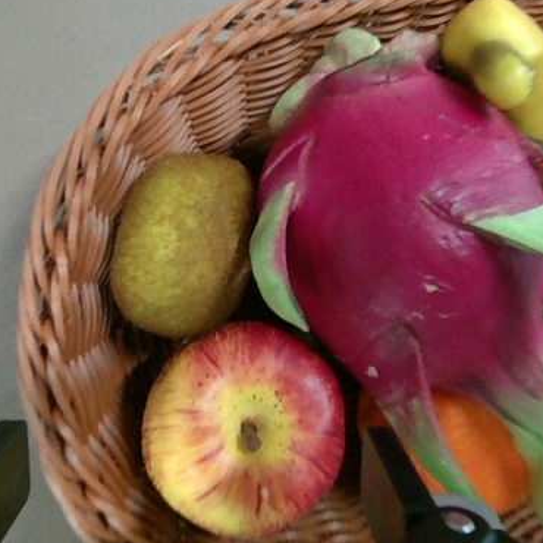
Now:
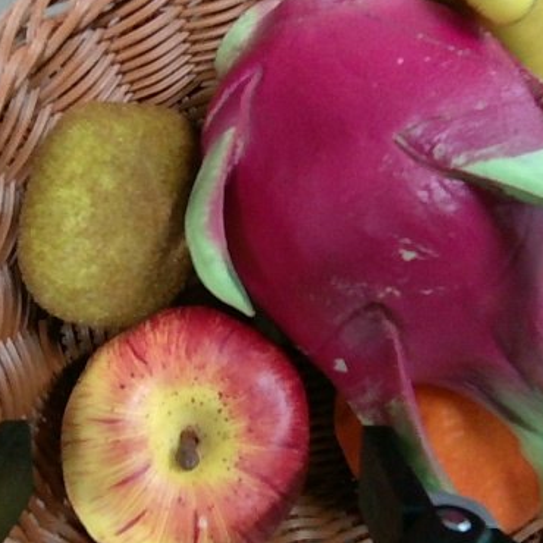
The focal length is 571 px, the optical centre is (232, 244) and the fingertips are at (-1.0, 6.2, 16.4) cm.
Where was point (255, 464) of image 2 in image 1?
[304, 448]
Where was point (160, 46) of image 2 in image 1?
[224, 105]
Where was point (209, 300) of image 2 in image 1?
[266, 316]
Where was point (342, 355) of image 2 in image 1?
[374, 364]
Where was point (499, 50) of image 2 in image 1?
[503, 125]
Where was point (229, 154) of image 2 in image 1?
[289, 203]
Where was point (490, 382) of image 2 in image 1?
[490, 387]
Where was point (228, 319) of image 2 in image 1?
[281, 332]
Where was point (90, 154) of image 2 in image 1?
[177, 200]
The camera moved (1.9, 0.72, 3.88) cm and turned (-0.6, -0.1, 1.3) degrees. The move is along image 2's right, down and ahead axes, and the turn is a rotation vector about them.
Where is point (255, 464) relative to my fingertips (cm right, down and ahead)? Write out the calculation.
Match in image 1: (304, 448)
Lens distortion: small
With the camera's turn undone = (304, 448) rotated by (0.6, 0.1, -1.3) degrees = (309, 440)
Parallax in x = 309 - 255 = 54 px
Pixels from centre = 309 - 232 = 77 px
Depth = (focal length * move right - pixels from centre * move ahead) / parallax = (571 * 1.9 - 77 * 3.88) / 54 = (1084.9 - 298.76) / 54 = 786.14 / 54 = 14.6 cm
Right of the camera = (x - centre x) * depth / focal length = (255 - 232) * 14.6 / 571 = 0.6 cm
Down from the camera = (y - centre y) * depth / focal length = (464 - 244) * 14.6 / 571 = 5.6 cm
Offset = (right, down, depth) - fingertips = (0.6, 5.6, 14.6) - (-1.0, 6.2, 16.4) = (1.6, -0.6, -1.8) cm
Between the fingers? yes
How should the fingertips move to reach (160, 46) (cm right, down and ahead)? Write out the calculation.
Match in image 1: (224, 105)
Lens distortion: small
With the camera's turn undone = (224, 105) rotated by (0.6, 0.1, -1.3) degrees = (222, 99)
Parallax in x = 222 - 160 = 62 px
Pixels from centre = 222 - 232 = -10 px
Depth = (focal length * move right - pixels from centre * move ahead) / parallax = (571 * 1.9 - (-10) * 3.88) / 62 = (1084.9 - (-38.8)) / 62 = 1123.7 / 62 = 18.1 cm
Right of the camera = (x - centre x) * depth / focal length = (160 - 232) * 18.1 / 571 = -2.3 cm
Down from the camera = (y - centre y) * depth / focal length = (46 - 244) * 18.1 / 571 = -6.3 cm
Offset = (right, down, depth) - fingertips = (-2.3, -6.3, 18.1) - (-1.0, 6.2, 16.4) = (-1.3, -12.5, 1.7) cm
Between the fingers? no
